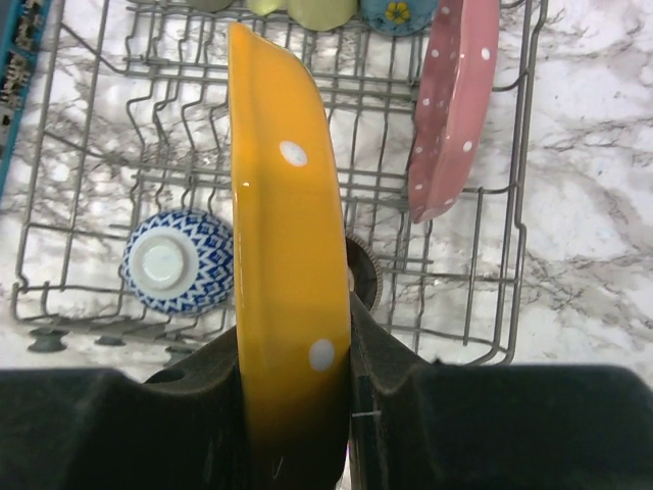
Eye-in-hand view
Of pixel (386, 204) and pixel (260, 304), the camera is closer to pixel (260, 304).
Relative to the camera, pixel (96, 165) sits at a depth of 44.8 cm.
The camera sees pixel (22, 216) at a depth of 45.2 cm.
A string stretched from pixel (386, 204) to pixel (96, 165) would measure 32.8 cm.
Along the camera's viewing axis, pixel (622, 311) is 40.4 cm out.
